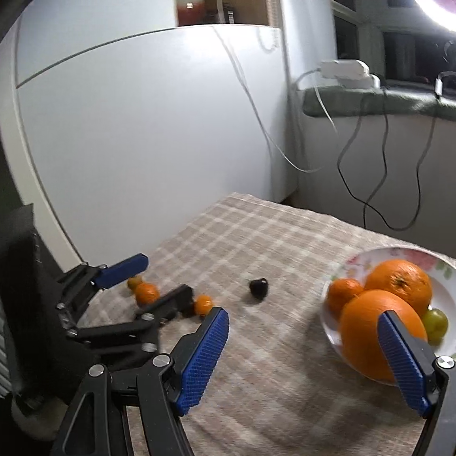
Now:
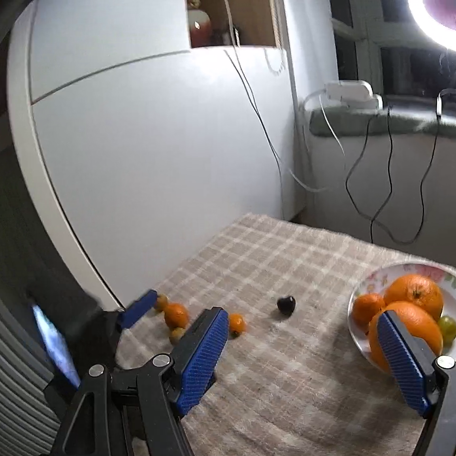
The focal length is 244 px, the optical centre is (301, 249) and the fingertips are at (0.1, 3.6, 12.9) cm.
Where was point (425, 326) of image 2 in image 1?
[408, 319]
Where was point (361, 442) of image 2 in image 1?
[326, 447]
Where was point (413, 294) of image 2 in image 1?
[395, 282]
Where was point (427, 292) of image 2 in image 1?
[413, 280]
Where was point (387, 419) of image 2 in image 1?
[358, 423]
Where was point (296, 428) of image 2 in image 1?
[256, 425]
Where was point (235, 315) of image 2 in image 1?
[205, 297]
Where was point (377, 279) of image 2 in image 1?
[359, 263]
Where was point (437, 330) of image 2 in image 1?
[420, 323]
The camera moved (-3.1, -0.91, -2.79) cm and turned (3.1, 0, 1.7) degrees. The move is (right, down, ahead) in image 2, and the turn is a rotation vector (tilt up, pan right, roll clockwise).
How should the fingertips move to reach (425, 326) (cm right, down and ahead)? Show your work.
Same point in image 1: (408, 319)
Lens distortion: too large to triangulate
Depth: about 18.2 cm
Right of the camera: about 10.7 cm
Down from the camera: about 6.7 cm
Offset = (right, down, depth) - fingertips = (10.7, 6.7, 18.2) - (0.1, 3.6, 12.9) = (10.6, 3.1, 5.3) cm
Would closing now pinch that exact spot? no
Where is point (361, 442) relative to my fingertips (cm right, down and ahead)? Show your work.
Same point in image 1: (326, 447)
Lens distortion: too large to triangulate
Depth: about 17.4 cm
Right of the camera: about 5.8 cm
Down from the camera: about 18.6 cm
Offset = (right, down, depth) - fingertips = (5.8, 18.6, 17.4) - (0.1, 3.6, 12.9) = (5.7, 15.0, 4.5) cm
Would closing now pinch that exact spot? no
